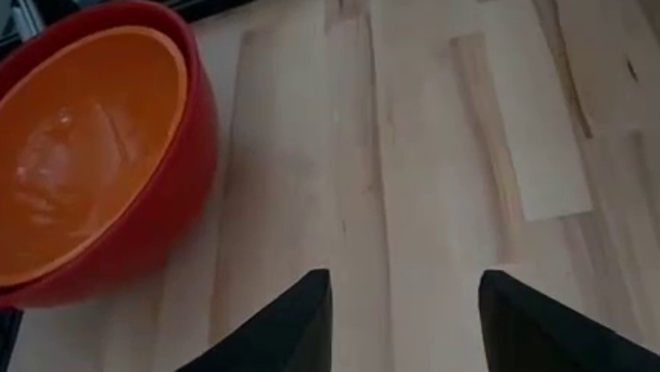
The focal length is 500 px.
[request] Which of pixel (643, 181) and pixel (478, 122) is at the front, depth-wise? Tell me briefly.
[reply] I'd say pixel (643, 181).
[request] What distance is pixel (372, 209) from the camera at? Tell me briefly.
[reply] That's 36.3 centimetres.
[request] Using depth, how far is pixel (643, 181) from pixel (167, 300)? Tell me briefly.
[reply] Somewhere around 34.5 centimetres.
[request] How far from the camera would you say pixel (167, 300) is? Tell me briefly.
[reply] Estimated at 39.2 centimetres.
[request] Give me the depth of pixel (575, 94). Tell me briefly.
[reply] I'd estimate 34.6 centimetres.
[request] Compute the depth of pixel (266, 221) in camera coordinates. Tell me briefly.
[reply] Looks like 39.3 centimetres.
